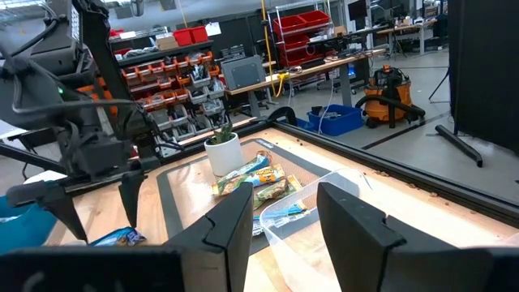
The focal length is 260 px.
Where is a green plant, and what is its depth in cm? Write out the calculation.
Position in the image: (222, 136)
Opposite edges: (210, 141), (231, 130)
Size in the image = √((231 − 210)² + (141 − 130)²) = 24 px
Physical size ≈ 5.2 cm
Distance from the camera = focal length × physical size / size in the image = 260 × 5.2 / 24 = 56.3 cm
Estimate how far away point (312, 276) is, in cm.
20.9
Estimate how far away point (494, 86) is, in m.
1.82
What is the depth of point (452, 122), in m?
2.46
